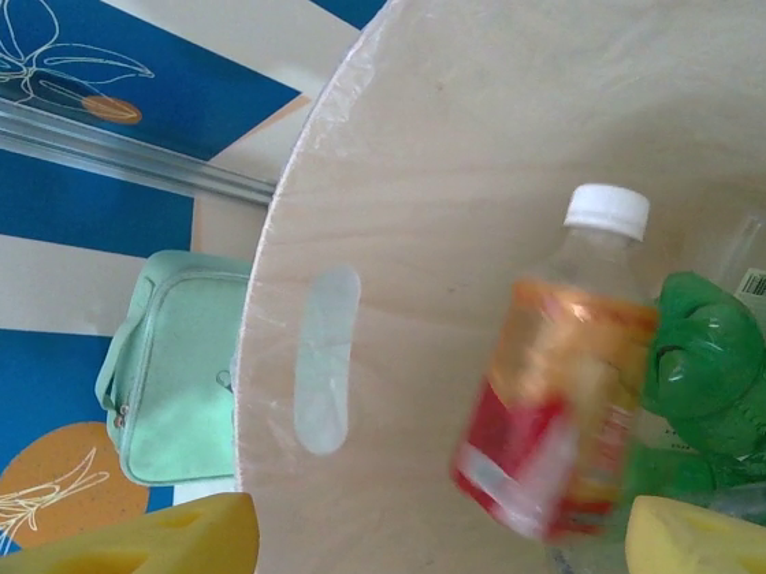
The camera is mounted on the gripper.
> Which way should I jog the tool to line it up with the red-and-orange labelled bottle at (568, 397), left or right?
Right, judging by the image.
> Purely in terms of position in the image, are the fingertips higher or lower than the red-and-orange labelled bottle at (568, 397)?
The fingertips are lower in the image.
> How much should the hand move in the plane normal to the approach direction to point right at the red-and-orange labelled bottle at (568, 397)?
It's 0.043 m to the right and 0.032 m down.
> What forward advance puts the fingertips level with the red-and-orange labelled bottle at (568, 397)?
Something like 0.085 m.
